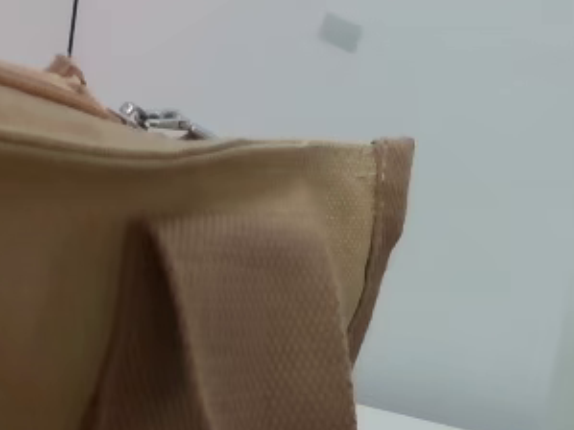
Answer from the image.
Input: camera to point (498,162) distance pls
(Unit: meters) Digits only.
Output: 0.880
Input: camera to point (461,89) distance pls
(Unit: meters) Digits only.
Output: 0.871
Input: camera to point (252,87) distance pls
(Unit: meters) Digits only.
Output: 0.870
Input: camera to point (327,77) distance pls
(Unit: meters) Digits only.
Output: 0.870
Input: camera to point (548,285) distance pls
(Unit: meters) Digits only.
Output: 0.894
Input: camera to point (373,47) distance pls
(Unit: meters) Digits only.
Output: 0.866
